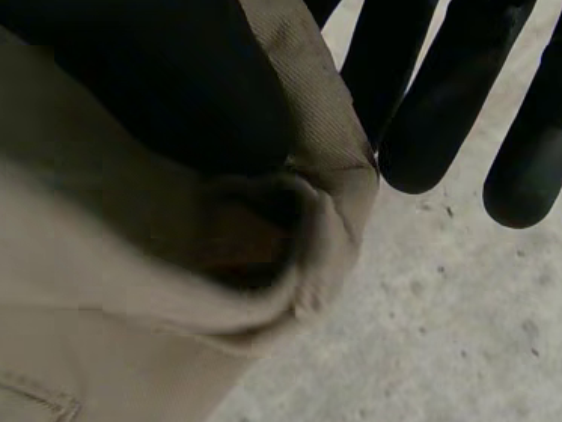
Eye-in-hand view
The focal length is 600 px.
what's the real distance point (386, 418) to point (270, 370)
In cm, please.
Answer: ~11.4 centimeters
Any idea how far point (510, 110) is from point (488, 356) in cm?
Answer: 24.5 centimeters
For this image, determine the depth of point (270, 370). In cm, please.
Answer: Roughly 55.1 centimeters from the viewpoint.
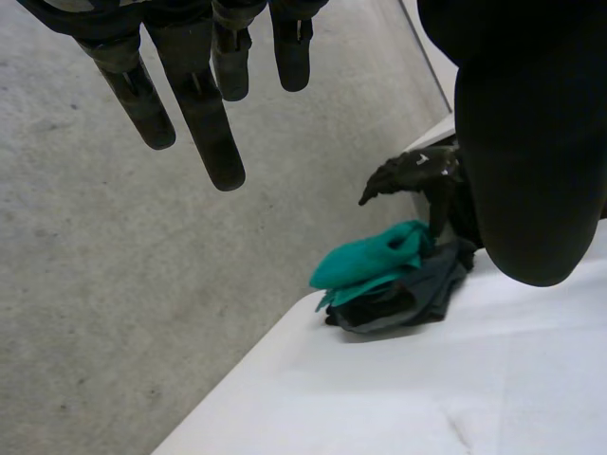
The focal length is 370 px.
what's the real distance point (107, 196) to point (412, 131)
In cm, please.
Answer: ~157.7 centimeters
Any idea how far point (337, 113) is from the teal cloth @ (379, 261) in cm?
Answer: 94.5 centimeters
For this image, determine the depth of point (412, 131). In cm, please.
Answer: Roughly 189.3 centimeters from the viewpoint.
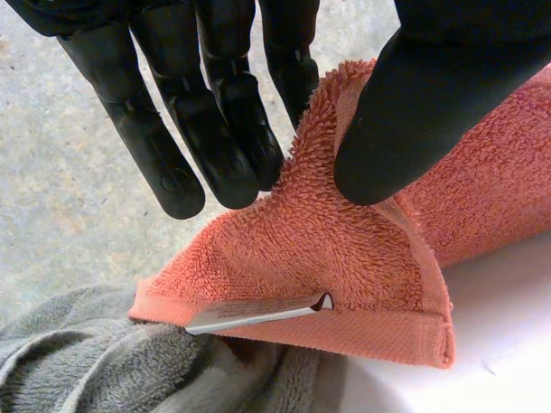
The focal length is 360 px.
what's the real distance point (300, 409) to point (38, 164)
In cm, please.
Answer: ~53.2 centimeters
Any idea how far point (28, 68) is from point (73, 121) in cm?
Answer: 9.1 centimeters
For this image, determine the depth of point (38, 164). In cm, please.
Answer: Roughly 52.3 centimeters from the viewpoint.
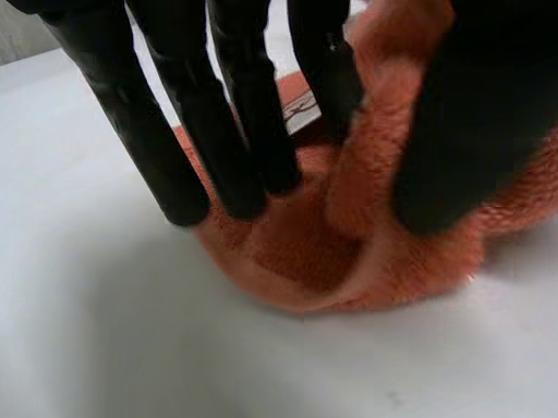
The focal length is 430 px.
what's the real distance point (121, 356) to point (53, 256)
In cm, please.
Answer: ~6.4 centimeters
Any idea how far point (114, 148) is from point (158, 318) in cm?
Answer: 13.9 centimeters
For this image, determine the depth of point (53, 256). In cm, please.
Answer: Roughly 17.2 centimeters from the viewpoint.
